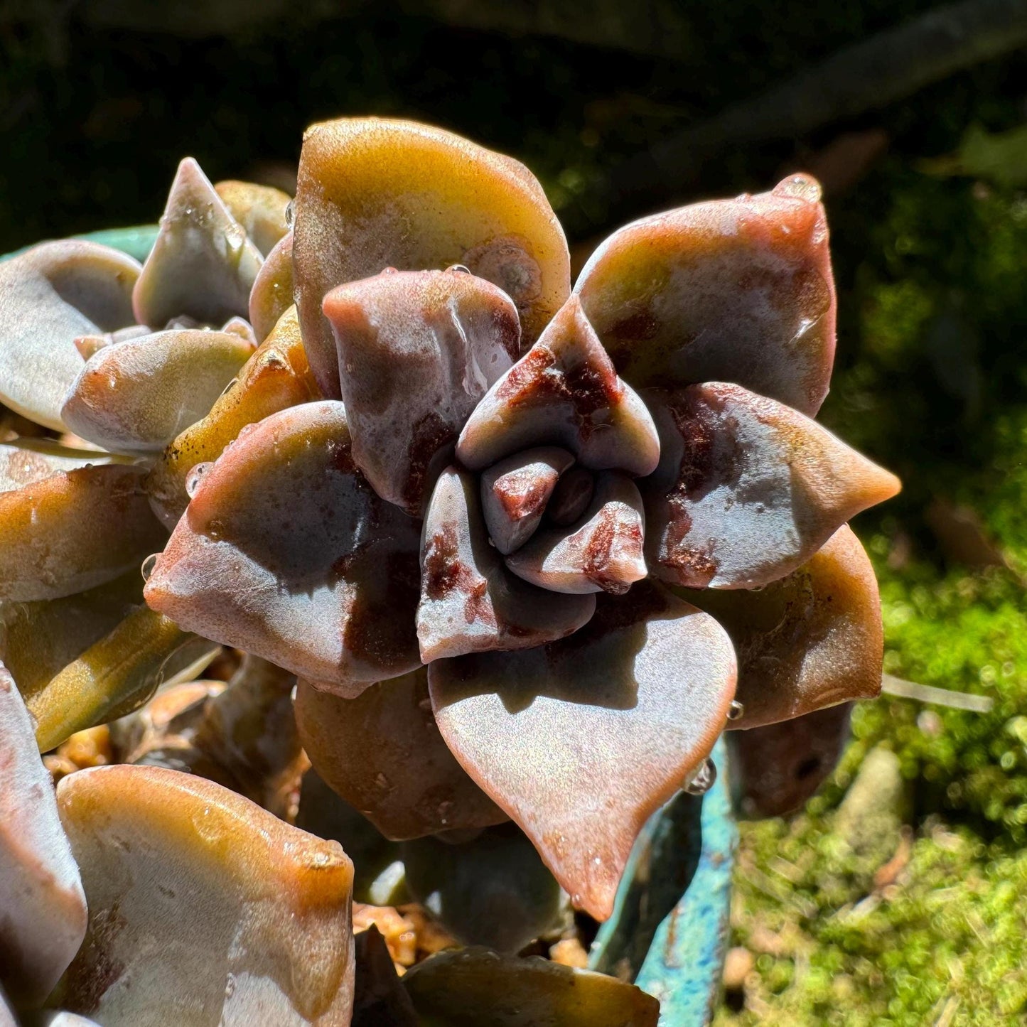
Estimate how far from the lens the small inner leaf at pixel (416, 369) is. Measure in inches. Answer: 5.3 in
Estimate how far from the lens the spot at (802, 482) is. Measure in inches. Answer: 5.4 in
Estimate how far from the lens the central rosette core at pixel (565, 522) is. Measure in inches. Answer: 5.6 in
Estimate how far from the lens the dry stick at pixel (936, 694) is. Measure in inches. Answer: 10.0 in
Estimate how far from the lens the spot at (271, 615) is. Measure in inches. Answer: 5.5 in
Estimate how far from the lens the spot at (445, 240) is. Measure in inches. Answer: 5.7 in
